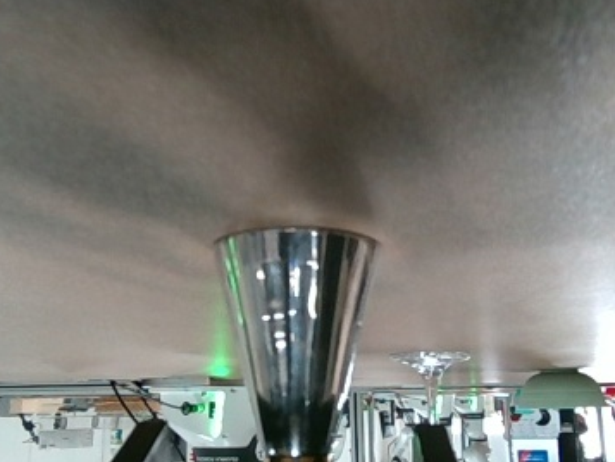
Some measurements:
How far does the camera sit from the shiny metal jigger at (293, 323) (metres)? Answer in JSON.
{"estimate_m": 0.151}

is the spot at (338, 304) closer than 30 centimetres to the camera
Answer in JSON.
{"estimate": true}

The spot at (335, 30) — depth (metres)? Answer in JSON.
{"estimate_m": 0.067}

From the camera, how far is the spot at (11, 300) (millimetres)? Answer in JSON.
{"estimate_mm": 236}

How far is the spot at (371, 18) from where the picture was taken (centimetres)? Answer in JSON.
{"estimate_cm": 6.4}

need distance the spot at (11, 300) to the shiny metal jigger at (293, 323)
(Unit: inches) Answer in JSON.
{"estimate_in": 5.2}

